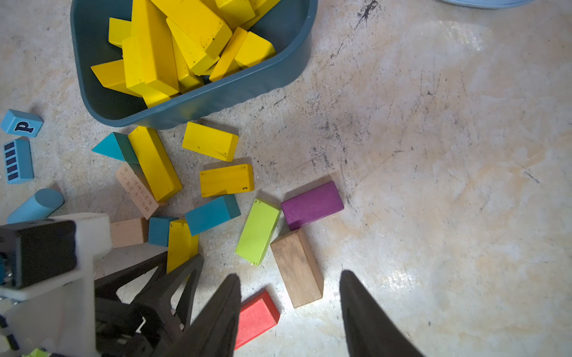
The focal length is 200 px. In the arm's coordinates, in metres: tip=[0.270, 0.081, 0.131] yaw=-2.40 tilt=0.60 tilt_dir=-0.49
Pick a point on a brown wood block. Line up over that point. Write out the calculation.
Brown wood block: pixel (297, 265)
Spot straight below the gripper: (313, 238)
Error right in the picture ≈ -0.013 m
Error up in the picture ≈ -0.018 m
Picture right, in the arm's axes = (cos(yaw), sin(yaw)) = (cos(-2.40), sin(-2.40)) = (-0.737, -0.675)
Picture up, in the arm's axes = (-sin(yaw), cos(yaw)) = (0.675, -0.737)
Move = error right · picture right + error up · picture up = -0.013 · (-0.737, -0.675) + (-0.018) · (0.675, -0.737) = (-0.003, 0.022) m
Target = tip + move = (0.270, 0.081) + (-0.003, 0.022) = (0.267, 0.103) m
Length of the move = √((-0.003)² + 0.022²) = 0.022 m
Already lined up (within 0.02 m)? 0.022 ≥ 0.02, so no
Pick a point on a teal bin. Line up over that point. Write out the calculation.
Teal bin: pixel (216, 99)
Spot straight below the gripper: (313, 238)
Error right in the picture ≈ -0.091 m
Error up in the picture ≈ 0.130 m
Picture right, in the arm's axes = (cos(yaw), sin(yaw)) = (cos(-2.40), sin(-2.40)) = (-0.737, -0.675)
Picture up, in the arm's axes = (-sin(yaw), cos(yaw)) = (0.675, -0.737)
Move = error right · picture right + error up · picture up = -0.091 · (-0.737, -0.675) + 0.130 · (0.675, -0.737) = (0.155, -0.034) m
Target = tip + move = (0.270, 0.081) + (0.155, -0.034) = (0.425, 0.047) m
Length of the move = √(0.155² + (-0.034)²) = 0.159 m
Already lined up (within 0.02 m)? 0.159 ≥ 0.02, so no
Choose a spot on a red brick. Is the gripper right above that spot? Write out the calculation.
Red brick: pixel (257, 318)
Spot straight below the gripper: (313, 238)
Error right in the picture ≈ -0.058 m
Error up in the picture ≈ -0.077 m
Picture right, in the arm's axes = (cos(yaw), sin(yaw)) = (cos(-2.40), sin(-2.40)) = (-0.737, -0.675)
Picture up, in the arm's axes = (-sin(yaw), cos(yaw)) = (0.675, -0.737)
Move = error right · picture right + error up · picture up = -0.058 · (-0.737, -0.675) + (-0.077) · (0.675, -0.737) = (-0.009, 0.096) m
Target = tip + move = (0.270, 0.081) + (-0.009, 0.096) = (0.261, 0.177) m
Length of the move = √((-0.009)² + 0.096²) = 0.096 m
Lined up (within 0.02 m)? 0.096 ≥ 0.02, so no
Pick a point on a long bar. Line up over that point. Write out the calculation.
Long bar: pixel (155, 163)
Spot straight below the gripper: (313, 238)
Error right in the picture ≈ -0.189 m
Error up in the picture ≈ 0.077 m
Picture right, in the arm's axes = (cos(yaw), sin(yaw)) = (cos(-2.40), sin(-2.40)) = (-0.737, -0.675)
Picture up, in the arm's axes = (-sin(yaw), cos(yaw)) = (0.675, -0.737)
Move = error right · picture right + error up · picture up = -0.189 · (-0.737, -0.675) + 0.077 · (0.675, -0.737) = (0.191, 0.071) m
Target = tip + move = (0.270, 0.081) + (0.191, 0.071) = (0.461, 0.152) m
Length of the move = √(0.191² + 0.071²) = 0.204 m
Already lined up (within 0.02 m)? 0.204 ≥ 0.02, so no
